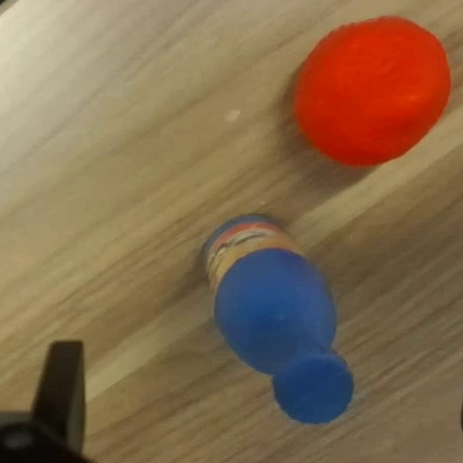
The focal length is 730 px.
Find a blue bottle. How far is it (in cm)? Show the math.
Location: (272, 296)
Edges: (238, 355), (326, 282)
Size in the image = √((326 − 238)² + (355 − 282)²) = 114 px
Actual size ≈ 3.0 cm
Distance = focal length × actual size / size in the image = 730 × 3.0 / 114 = 19.2 cm
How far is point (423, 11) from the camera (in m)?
0.24
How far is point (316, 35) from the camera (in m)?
0.24
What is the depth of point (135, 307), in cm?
26.6
